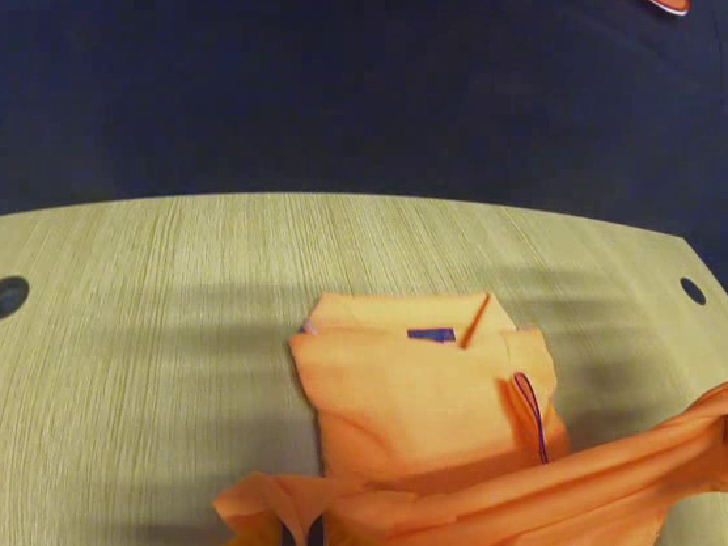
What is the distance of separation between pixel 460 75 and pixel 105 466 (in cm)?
45.3

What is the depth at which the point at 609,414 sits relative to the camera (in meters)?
0.311

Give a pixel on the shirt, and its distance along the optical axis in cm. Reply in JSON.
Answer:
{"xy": [426, 413], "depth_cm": 27.7}

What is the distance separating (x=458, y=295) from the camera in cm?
38.8

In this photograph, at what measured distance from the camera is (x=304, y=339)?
0.984 feet

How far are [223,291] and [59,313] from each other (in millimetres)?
155

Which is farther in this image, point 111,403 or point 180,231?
point 180,231

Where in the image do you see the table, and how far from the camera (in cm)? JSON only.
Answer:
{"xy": [53, 413], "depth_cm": 23.0}

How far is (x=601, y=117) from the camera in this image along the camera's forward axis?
14.77 inches

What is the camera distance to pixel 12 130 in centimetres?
29.0

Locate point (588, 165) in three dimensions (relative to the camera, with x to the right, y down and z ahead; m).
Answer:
(0.271, -0.157, 0.441)

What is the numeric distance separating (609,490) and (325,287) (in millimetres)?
286

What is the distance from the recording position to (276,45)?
0.987ft

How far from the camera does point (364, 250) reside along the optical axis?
16.20 inches

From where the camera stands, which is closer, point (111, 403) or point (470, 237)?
point (111, 403)

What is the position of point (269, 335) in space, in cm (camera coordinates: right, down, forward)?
(-7.4, 5.5, 31.9)

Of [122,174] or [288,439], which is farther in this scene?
[122,174]

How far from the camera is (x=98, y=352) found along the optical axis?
28.0 cm

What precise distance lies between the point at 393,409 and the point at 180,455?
0.151 metres
